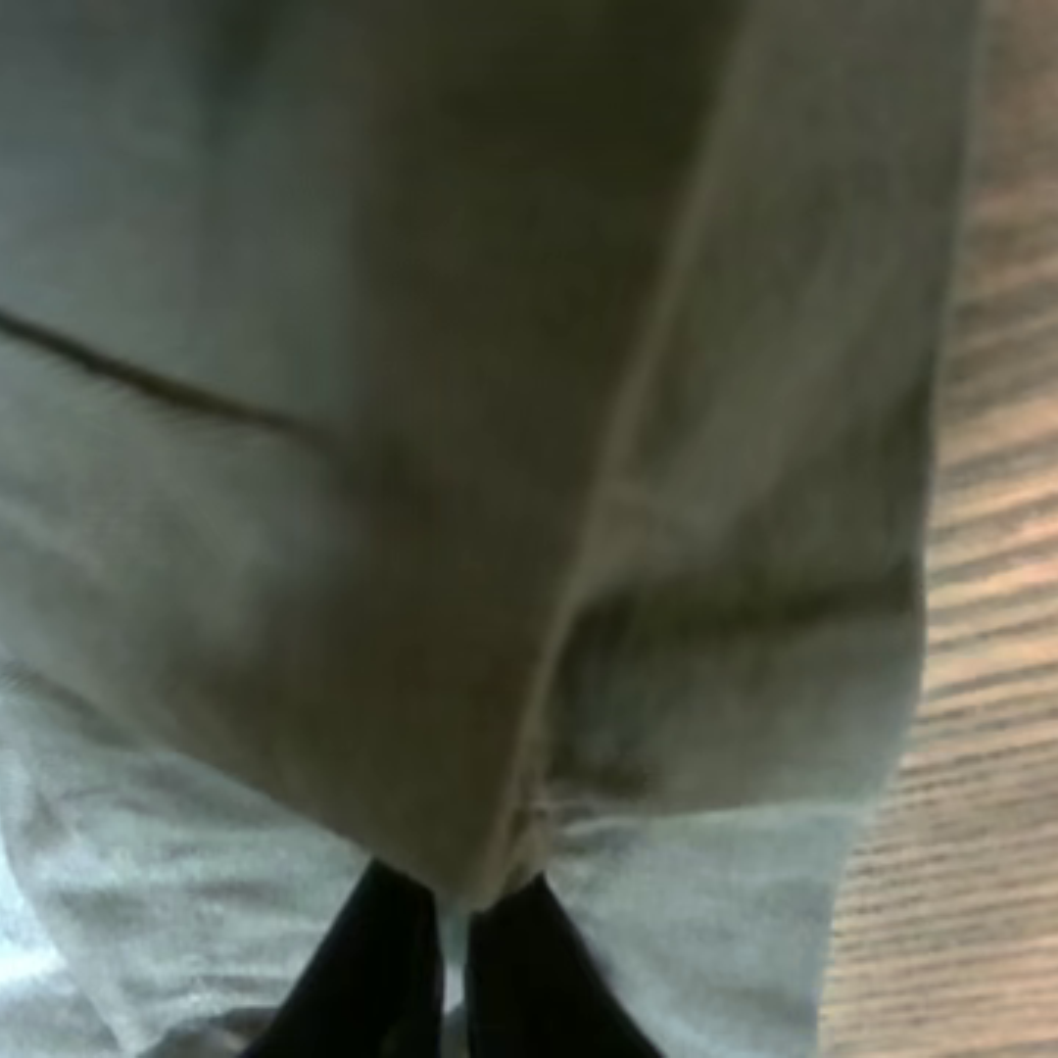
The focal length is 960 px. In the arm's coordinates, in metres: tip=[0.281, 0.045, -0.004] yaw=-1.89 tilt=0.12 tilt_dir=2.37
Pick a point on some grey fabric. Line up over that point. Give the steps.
Grey fabric: pixel (330, 342)
Where the gripper would land: (450, 842)
Offset right in the image ≈ -0.009 m
Offset up in the image ≈ 0.054 m
Image right, in the arm's axes = (cos(yaw), sin(yaw)) = (cos(-1.89), sin(-1.89)) = (-0.314, -0.949)
Image up, in the arm's axes = (-sin(yaw), cos(yaw)) = (0.949, -0.314)
Move = offset right × image right + offset up × image up = -0.009 × (-0.314, -0.949) + 0.054 × (0.949, -0.314) = (0.054, -0.008) m
Target = tip + move = (0.281, 0.045) + (0.054, -0.008) = (0.335, 0.037) m
Distance to move = √(0.054² + (-0.008)²) = 0.055 m
Already lined up (within 0.02 m)? 0.055 ≥ 0.02, so no
